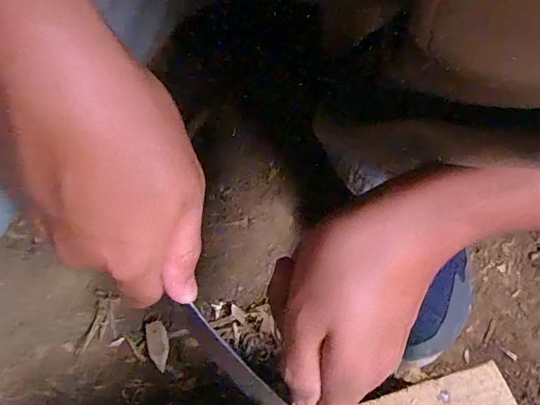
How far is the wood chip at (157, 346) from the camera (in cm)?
36.5
